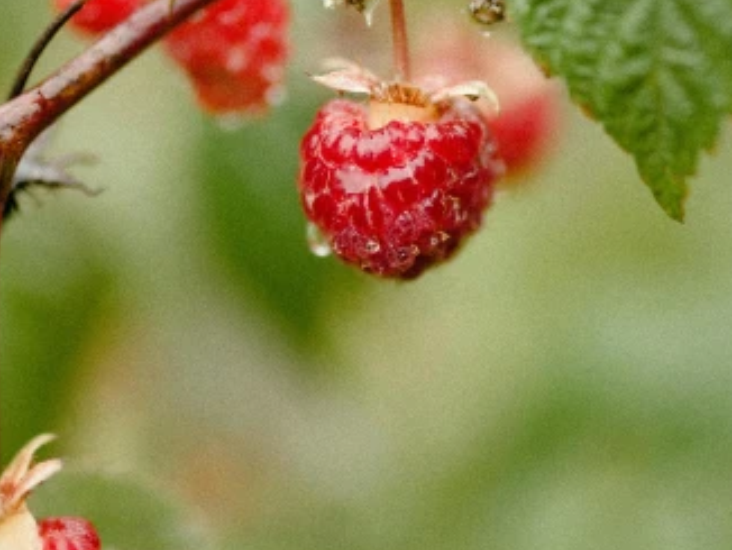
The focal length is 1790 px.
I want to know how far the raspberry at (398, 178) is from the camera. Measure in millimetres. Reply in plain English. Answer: The distance between the lens and the raspberry at (398, 178) is 170 mm.
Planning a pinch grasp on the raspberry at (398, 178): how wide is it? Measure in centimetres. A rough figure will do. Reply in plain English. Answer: For the raspberry at (398, 178), the width is 2 cm.
